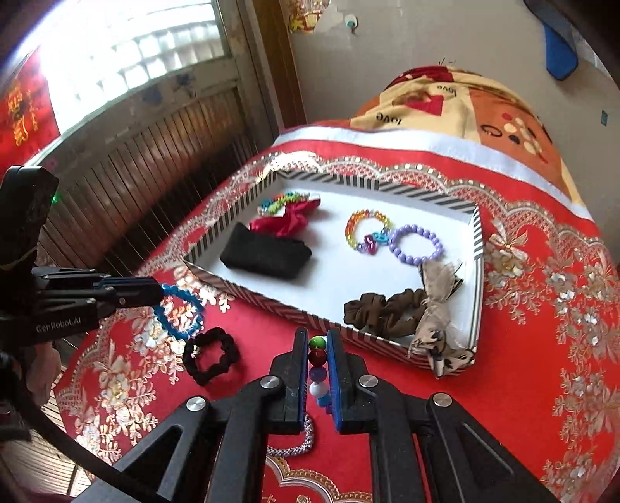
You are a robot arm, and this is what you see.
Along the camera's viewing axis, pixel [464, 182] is 11.5 inches out.
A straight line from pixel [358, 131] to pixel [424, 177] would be 6.8 inches long.
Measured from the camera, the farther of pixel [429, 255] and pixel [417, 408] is pixel [429, 255].
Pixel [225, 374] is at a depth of 8.2 inches.
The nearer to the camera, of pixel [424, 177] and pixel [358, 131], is pixel [424, 177].
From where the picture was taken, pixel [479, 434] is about 1.8 inches away.
